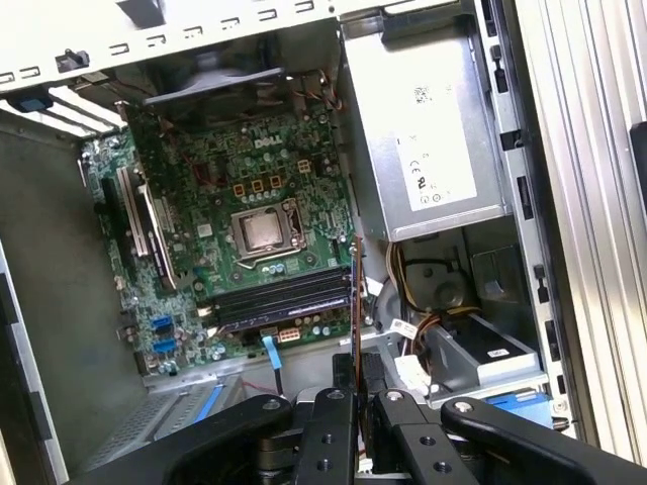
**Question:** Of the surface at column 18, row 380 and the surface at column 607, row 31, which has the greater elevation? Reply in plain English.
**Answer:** Of the surface at column 18, row 380 and the surface at column 607, row 31, the surface at column 18, row 380 is higher.

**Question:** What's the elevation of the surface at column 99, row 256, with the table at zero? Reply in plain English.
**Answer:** Relative to the table, the height of the surface at column 99, row 256 is 0.02m.

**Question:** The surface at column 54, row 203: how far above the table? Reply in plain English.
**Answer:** Relative to the table, the height of the surface at column 54, row 203 is 0.06m.

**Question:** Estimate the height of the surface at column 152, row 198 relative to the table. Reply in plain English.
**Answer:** Measured up from the table, the surface at column 152, row 198 is at 0.08m.

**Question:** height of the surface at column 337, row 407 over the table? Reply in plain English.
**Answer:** Measured up from the table, the surface at column 337, row 407 is at 0.30m.

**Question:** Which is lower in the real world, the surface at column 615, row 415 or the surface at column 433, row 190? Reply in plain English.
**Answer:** Of the surface at column 615, row 415 and the surface at column 433, row 190, the surface at column 615, row 415 is lower.

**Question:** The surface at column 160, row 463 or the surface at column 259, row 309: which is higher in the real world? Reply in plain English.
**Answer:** Of the surface at column 160, row 463 and the surface at column 259, row 309, the surface at column 160, row 463 is higher.

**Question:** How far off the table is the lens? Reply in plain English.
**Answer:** The camera is 0.41m above the table.

